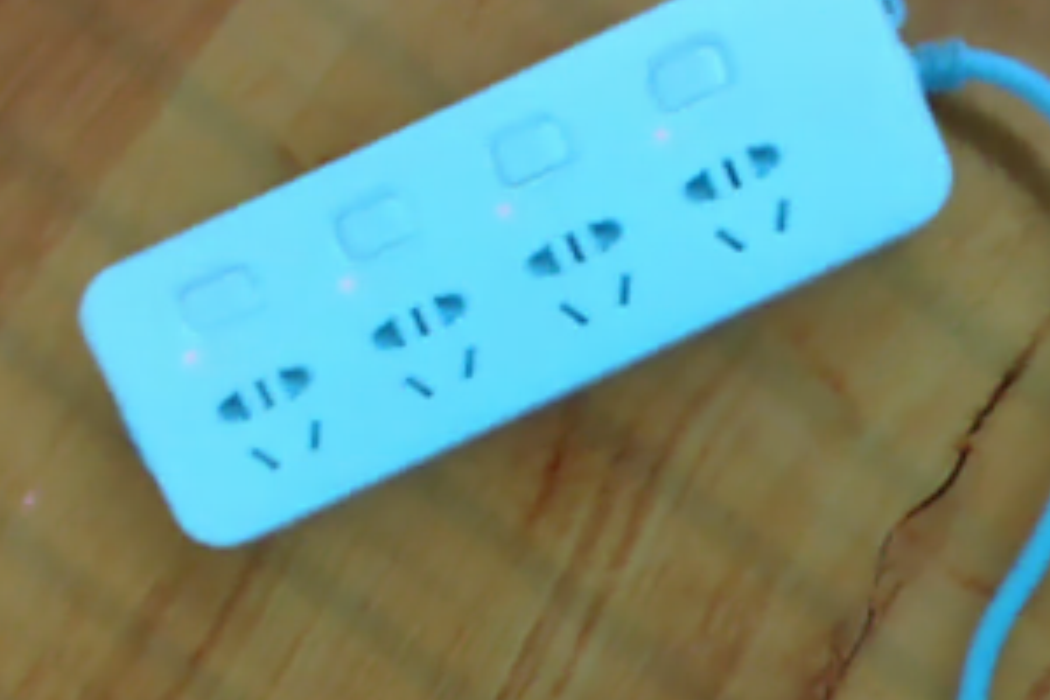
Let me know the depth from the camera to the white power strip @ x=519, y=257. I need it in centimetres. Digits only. 38.6
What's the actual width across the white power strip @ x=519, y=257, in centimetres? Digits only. 7.4
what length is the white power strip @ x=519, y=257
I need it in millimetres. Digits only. 214
